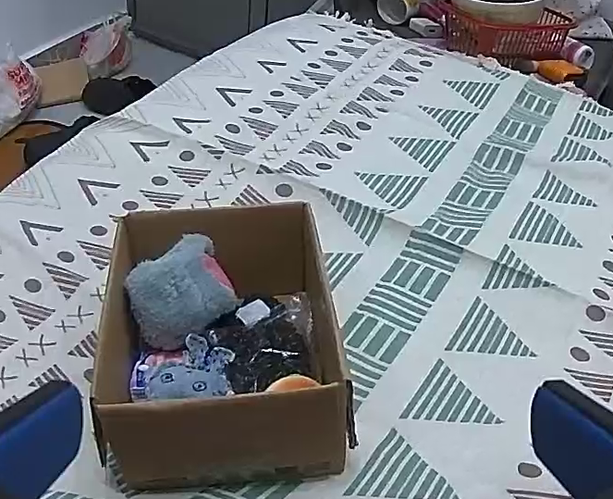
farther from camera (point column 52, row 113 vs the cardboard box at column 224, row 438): Point column 52, row 113.
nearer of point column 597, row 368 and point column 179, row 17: Point column 597, row 368.
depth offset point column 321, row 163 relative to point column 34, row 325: 196 mm.
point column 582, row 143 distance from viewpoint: 805 mm.
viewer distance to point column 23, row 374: 525 mm.
